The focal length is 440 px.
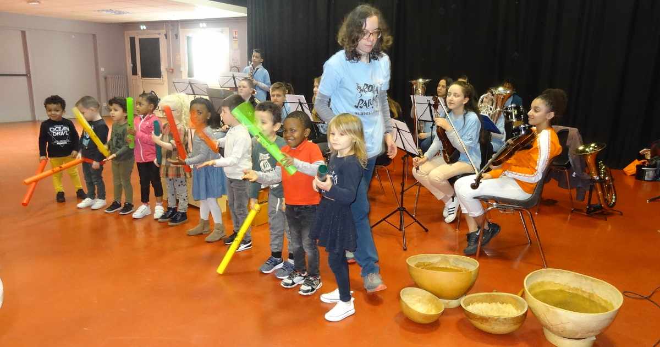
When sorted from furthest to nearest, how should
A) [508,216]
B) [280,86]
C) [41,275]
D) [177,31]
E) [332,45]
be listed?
[177,31] → [332,45] → [280,86] → [508,216] → [41,275]

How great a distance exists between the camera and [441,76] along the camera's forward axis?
898 cm

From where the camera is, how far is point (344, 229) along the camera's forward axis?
8.43ft

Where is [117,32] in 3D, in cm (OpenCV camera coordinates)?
(-753, -498, 1560)

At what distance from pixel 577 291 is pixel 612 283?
891mm

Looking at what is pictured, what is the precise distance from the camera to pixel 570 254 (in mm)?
3799

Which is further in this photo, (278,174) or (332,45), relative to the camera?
(332,45)

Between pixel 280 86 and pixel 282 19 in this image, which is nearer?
pixel 280 86

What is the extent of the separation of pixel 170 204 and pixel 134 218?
1.28 ft

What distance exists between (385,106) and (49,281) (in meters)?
2.68

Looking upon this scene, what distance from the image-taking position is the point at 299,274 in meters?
3.18

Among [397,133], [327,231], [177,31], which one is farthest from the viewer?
[177,31]

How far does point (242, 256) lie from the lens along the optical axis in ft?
11.9

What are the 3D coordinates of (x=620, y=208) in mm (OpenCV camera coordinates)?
(3408, 410, 5176)

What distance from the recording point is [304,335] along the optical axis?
2.54 m

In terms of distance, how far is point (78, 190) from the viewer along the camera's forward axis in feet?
17.0

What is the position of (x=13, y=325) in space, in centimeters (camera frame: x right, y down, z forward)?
(-185, 89, 258)

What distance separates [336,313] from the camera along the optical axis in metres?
2.68

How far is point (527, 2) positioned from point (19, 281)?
8.22 m

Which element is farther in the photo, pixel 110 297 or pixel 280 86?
pixel 280 86

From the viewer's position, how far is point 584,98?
749 centimetres

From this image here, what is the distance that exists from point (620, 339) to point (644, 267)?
1.30 m

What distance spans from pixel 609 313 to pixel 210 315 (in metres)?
2.20
